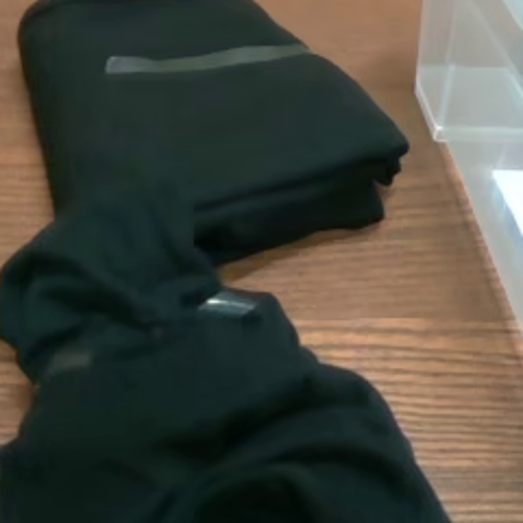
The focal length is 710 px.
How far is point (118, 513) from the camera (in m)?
0.18
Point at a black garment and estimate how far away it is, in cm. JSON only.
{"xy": [242, 120], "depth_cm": 33.6}
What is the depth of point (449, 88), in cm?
39.4
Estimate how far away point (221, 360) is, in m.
0.23
